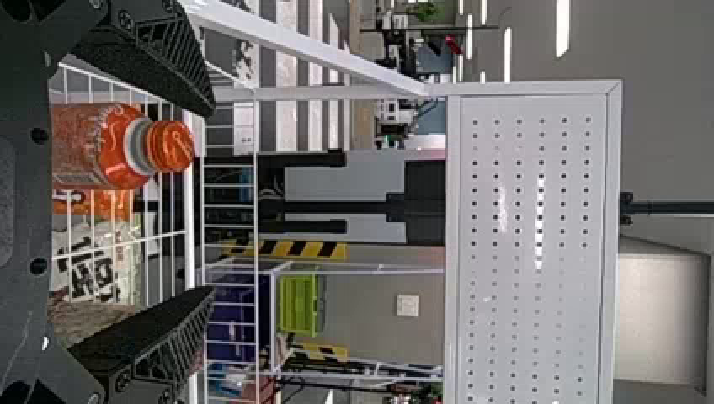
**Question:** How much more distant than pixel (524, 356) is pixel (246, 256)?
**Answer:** 177.8cm, approximately.

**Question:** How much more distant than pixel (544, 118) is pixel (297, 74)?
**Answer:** 307.5cm, approximately.

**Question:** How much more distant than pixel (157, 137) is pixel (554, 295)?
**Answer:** 17.1cm, approximately.

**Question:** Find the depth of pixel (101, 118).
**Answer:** Its depth is about 24.5cm.

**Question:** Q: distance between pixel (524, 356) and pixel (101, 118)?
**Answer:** roughly 48.2cm

